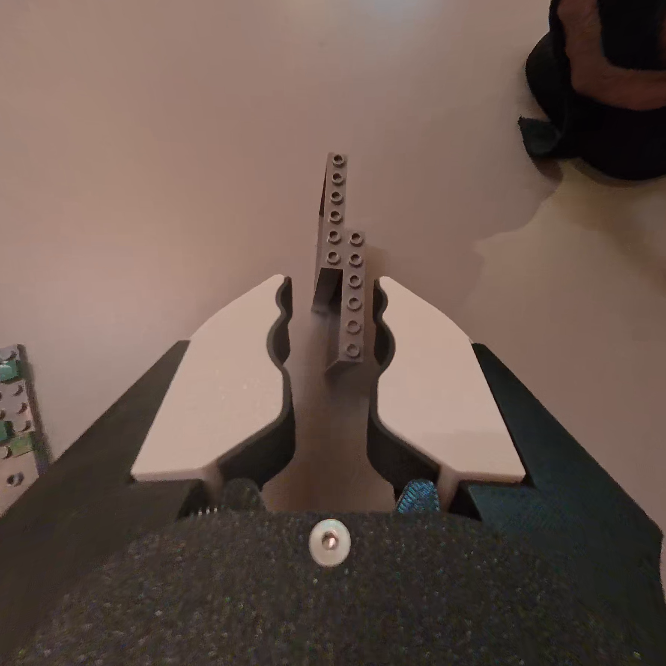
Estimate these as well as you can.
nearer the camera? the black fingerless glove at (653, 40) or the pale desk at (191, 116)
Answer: the black fingerless glove
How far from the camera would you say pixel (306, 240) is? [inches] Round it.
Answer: 7 inches
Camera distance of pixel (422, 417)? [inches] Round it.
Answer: 3 inches
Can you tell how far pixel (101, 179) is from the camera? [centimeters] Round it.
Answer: 18 centimeters
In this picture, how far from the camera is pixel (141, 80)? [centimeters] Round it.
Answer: 19 centimeters
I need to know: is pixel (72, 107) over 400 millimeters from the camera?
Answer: no
